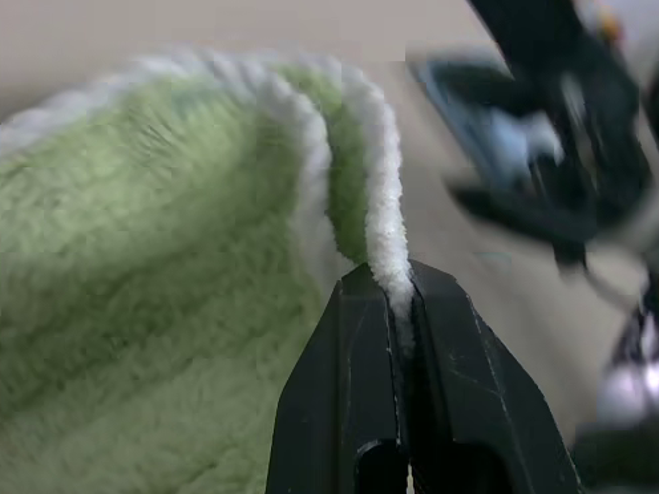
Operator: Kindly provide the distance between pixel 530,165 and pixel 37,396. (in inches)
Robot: 9 in
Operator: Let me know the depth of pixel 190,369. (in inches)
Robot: 5 in
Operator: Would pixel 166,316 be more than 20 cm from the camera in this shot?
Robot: no
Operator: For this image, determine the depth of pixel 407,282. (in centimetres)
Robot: 8 cm
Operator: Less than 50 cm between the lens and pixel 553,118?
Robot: yes
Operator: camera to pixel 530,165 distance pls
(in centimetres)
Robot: 25 cm
